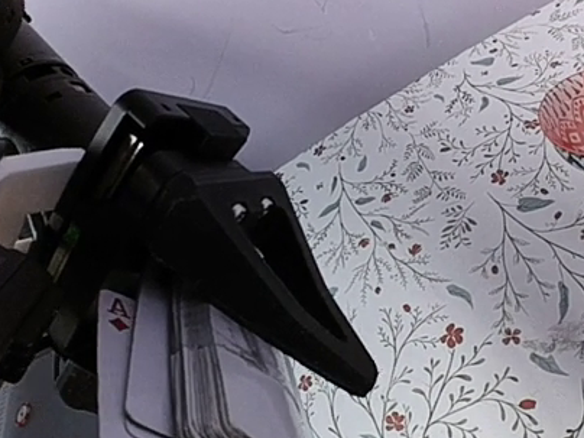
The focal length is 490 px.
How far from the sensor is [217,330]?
11.6cm

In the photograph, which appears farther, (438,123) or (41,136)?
(438,123)

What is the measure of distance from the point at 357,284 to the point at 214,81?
13.63 inches

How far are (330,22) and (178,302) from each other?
1.852 ft

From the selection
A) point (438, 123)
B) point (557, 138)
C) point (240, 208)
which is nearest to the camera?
point (240, 208)

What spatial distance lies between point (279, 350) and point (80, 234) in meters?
0.064

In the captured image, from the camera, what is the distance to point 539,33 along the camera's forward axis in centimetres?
53.5

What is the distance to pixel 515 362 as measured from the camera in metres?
0.304

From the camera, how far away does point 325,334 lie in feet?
0.453

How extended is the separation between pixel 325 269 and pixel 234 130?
325mm

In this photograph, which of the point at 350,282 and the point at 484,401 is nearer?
the point at 484,401

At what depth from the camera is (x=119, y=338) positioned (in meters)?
0.104

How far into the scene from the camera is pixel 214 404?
89 mm

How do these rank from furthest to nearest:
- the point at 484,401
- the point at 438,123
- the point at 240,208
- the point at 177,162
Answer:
the point at 438,123
the point at 484,401
the point at 240,208
the point at 177,162

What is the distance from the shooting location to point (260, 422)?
9.3 cm

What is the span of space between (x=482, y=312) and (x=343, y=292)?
13.3 centimetres

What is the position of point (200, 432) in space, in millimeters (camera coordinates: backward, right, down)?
(-83, -17, 39)

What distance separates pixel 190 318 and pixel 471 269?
307 mm

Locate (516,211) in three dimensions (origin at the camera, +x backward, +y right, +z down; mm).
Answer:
(-388, 190, -8)

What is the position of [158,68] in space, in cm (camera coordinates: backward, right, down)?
(-60.2, -17.4, -19.3)

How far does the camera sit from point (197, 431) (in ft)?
0.273

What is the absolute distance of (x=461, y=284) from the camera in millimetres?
372

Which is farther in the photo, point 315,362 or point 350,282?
point 350,282
